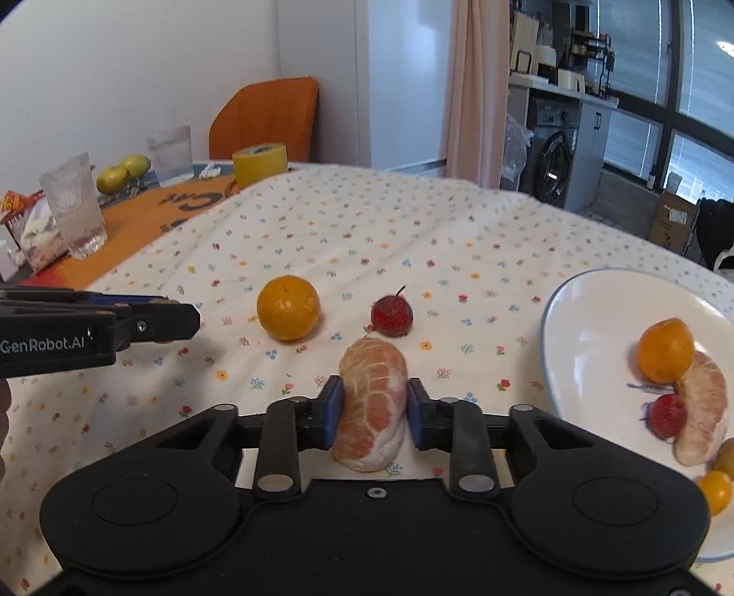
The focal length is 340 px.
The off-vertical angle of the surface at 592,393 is 77°.
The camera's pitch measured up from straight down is 52°.
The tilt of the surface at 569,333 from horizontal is 43°.
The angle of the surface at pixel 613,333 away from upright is 58°.
